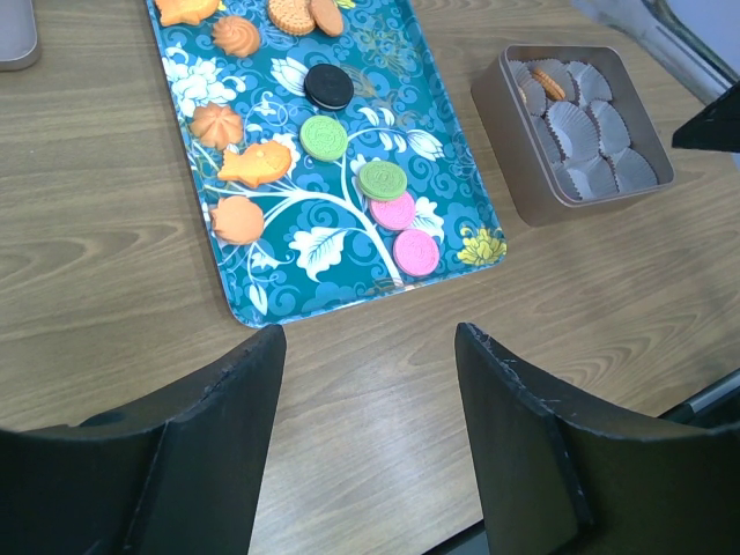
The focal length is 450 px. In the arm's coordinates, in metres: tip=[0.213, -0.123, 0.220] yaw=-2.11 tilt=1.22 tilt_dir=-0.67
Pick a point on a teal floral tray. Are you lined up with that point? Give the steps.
Teal floral tray: pixel (322, 259)
Going straight down, the gripper lands at: (276, 388)
Gap right in the image ≈ 0.030 m
Gap up in the image ≈ 0.106 m
Image right, in the arm's axes = (cos(yaw), sin(yaw)) = (cos(-2.11), sin(-2.11)) = (-0.513, -0.858)
Image up, in the arm's axes = (-sin(yaw), cos(yaw)) = (0.858, -0.513)
Move = gap right × image right + gap up × image up = 0.030 × (-0.513, -0.858) + 0.106 × (0.858, -0.513) = (0.076, -0.080) m
Target = tip + move = (0.213, -0.123) + (0.076, -0.080) = (0.289, -0.203) m
Distance to move = √(0.076² + (-0.080)²) = 0.110 m
Lined up (within 0.02 m)? 0.110 ≥ 0.02, so no
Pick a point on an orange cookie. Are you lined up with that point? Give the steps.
Orange cookie: pixel (263, 162)
Going straight down, the gripper lands at: (276, 388)
Gap right in the image ≈ -0.026 m
Gap up in the image ≈ 0.179 m
Image right, in the arm's axes = (cos(yaw), sin(yaw)) = (cos(-2.11), sin(-2.11)) = (-0.513, -0.858)
Image up, in the arm's axes = (-sin(yaw), cos(yaw)) = (0.858, -0.513)
Move = gap right × image right + gap up × image up = -0.026 × (-0.513, -0.858) + 0.179 × (0.858, -0.513) = (0.167, -0.070) m
Target = tip + move = (0.213, -0.123) + (0.167, -0.070) = (0.380, -0.193) m
Distance to move = √(0.167² + (-0.070)²) = 0.181 m
Lined up (within 0.02 m)? 0.181 ≥ 0.02, so no
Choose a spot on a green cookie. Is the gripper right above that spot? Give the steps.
Green cookie: pixel (322, 133)
Going straight down, the gripper lands at: (276, 388)
Gap right in the image ≈ 0.023 m
Gap up in the image ≈ 0.224 m
Image right, in the arm's axes = (cos(yaw), sin(yaw)) = (cos(-2.11), sin(-2.11)) = (-0.513, -0.858)
Image up, in the arm's axes = (-sin(yaw), cos(yaw)) = (0.858, -0.513)
Move = gap right × image right + gap up × image up = 0.023 × (-0.513, -0.858) + 0.224 × (0.858, -0.513) = (0.180, -0.135) m
Target = tip + move = (0.213, -0.123) + (0.180, -0.135) = (0.393, -0.258) m
Distance to move = √(0.180² + (-0.135)²) = 0.225 m
Lined up (within 0.02 m)? 0.225 ≥ 0.02, so no
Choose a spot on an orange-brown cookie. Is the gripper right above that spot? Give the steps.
Orange-brown cookie: pixel (332, 28)
Going straight down, the gripper lands at: (276, 388)
Gap right in the image ≈ 0.027 m
Gap up in the image ≈ 0.340 m
Image right, in the arm's axes = (cos(yaw), sin(yaw)) = (cos(-2.11), sin(-2.11)) = (-0.513, -0.858)
Image up, in the arm's axes = (-sin(yaw), cos(yaw)) = (0.858, -0.513)
Move = gap right × image right + gap up × image up = 0.027 × (-0.513, -0.858) + 0.340 × (0.858, -0.513) = (0.278, -0.198) m
Target = tip + move = (0.213, -0.123) + (0.278, -0.198) = (0.491, -0.321) m
Distance to move = √(0.278² + (-0.198)²) = 0.341 m
Lined up (within 0.02 m)? 0.341 ≥ 0.02, so no
